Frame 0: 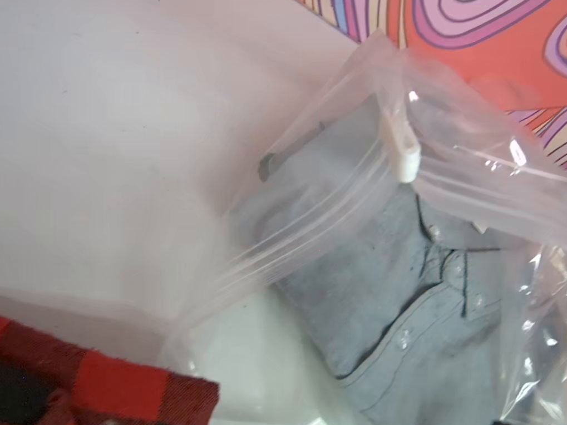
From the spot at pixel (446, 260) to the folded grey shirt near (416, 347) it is 6.5cm.
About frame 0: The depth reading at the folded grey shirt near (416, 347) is 24.1cm.
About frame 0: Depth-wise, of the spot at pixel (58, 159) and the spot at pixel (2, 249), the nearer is the spot at pixel (2, 249).
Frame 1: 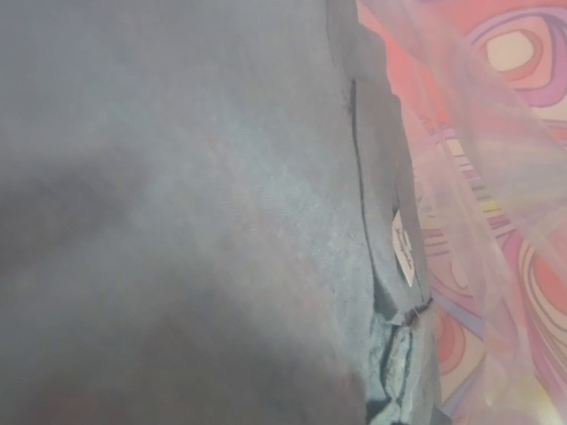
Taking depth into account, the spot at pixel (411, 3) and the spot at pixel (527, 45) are 15.7cm apart.
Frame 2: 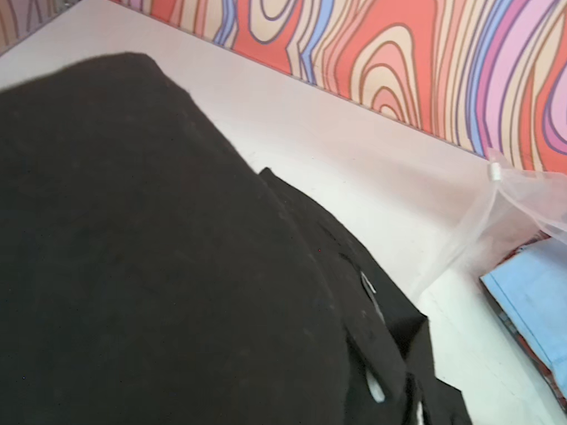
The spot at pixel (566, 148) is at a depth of 56.4cm.
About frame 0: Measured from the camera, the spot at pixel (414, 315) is 24.5cm away.
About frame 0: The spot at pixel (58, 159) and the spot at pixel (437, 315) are 26.9cm apart.
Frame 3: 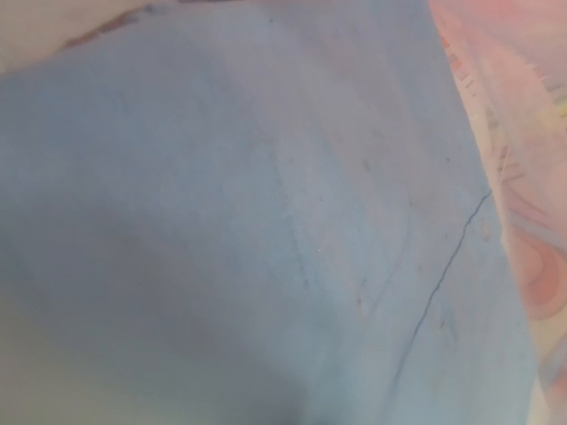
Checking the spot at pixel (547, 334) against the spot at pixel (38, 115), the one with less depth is the spot at pixel (38, 115).
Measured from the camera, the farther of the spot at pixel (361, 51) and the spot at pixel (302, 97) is the spot at pixel (361, 51).
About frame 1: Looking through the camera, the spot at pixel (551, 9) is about 40.4cm away.
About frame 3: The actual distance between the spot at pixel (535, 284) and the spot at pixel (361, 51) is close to 51.9cm.
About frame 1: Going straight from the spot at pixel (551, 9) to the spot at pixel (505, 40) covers 4.8cm.
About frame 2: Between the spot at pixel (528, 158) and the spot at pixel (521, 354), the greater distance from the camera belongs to the spot at pixel (528, 158).
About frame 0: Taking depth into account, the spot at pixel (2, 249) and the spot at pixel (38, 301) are 3.4cm apart.
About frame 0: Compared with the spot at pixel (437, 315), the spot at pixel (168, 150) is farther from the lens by 3.9cm.
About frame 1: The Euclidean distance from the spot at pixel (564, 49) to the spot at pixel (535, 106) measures 8.9cm.
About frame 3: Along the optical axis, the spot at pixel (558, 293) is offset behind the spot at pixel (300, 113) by 37.0cm.
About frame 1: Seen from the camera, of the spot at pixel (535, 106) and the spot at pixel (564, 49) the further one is the spot at pixel (535, 106).
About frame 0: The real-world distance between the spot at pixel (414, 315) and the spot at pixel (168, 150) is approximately 21.1cm.
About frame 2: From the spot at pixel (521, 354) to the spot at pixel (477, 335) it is 5.2cm.
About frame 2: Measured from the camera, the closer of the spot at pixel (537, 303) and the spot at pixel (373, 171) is the spot at pixel (537, 303).
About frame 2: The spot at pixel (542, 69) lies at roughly 50.5cm from the camera.
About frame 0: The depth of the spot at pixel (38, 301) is 20.9cm.
